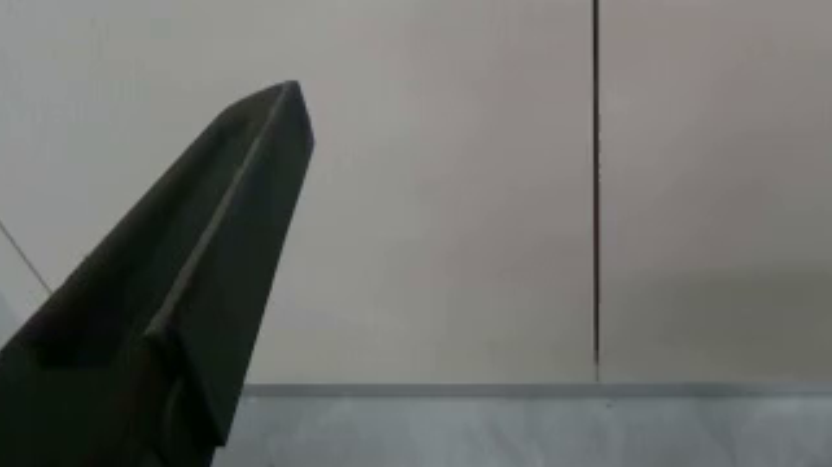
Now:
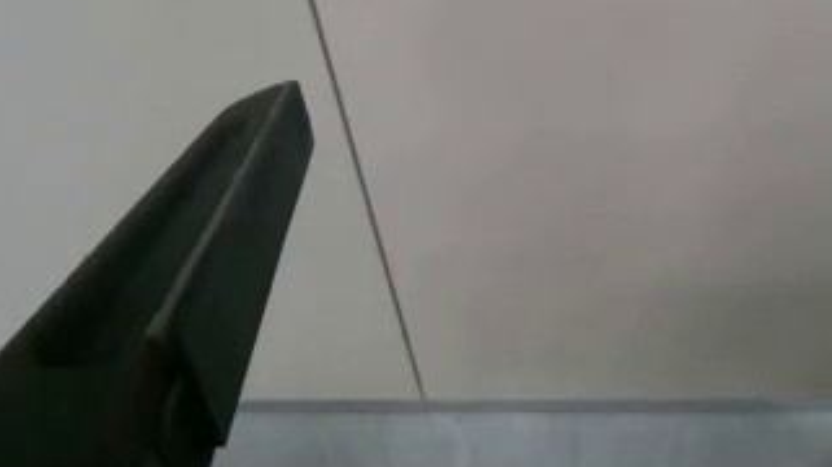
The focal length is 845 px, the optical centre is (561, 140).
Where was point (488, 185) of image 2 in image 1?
[719, 164]
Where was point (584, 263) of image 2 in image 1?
[788, 242]
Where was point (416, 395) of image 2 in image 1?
[582, 377]
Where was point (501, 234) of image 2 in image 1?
[716, 213]
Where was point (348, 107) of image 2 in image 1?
[606, 86]
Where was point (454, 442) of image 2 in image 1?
[596, 425]
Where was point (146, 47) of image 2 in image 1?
[423, 26]
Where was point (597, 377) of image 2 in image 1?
[766, 357]
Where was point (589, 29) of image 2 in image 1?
out of view
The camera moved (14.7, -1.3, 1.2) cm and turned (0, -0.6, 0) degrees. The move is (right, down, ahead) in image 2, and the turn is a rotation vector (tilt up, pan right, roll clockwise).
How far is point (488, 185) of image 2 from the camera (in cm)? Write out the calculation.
In image 1: (719, 164)
Lens distortion: small
Corrected for the turn = (719, 164) rotated by (0, 0.6, 0) degrees = (728, 164)
Parallax in x = 728 − 488 = 240 px
Pixels from centre = 728 − 561 = 167 px
Depth = (focal length × move right − pixels from centre × move ahead) ÷ parallax = (845 × 14.7 − 167 × 1.2) ÷ 240 = (12421.5 − 200.4) ÷ 240 = 12221.1 ÷ 240 = 50.9 cm
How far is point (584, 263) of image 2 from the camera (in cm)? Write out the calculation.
In image 1: (788, 242)
Lens distortion: small
Corrected for the turn = (788, 242) rotated by (0, 0.6, 0) degrees = (798, 242)
Parallax in x = 798 − 584 = 214 px
Pixels from centre = 798 − 561 = 237 px
Depth = (focal length × move right − pixels from centre × move ahead) ÷ parallax = (845 × 14.7 − 237 × 1.2) ÷ 214 = (12421.5 − 284.4) ÷ 214 = 12137.1 ÷ 214 = 56.7 cm
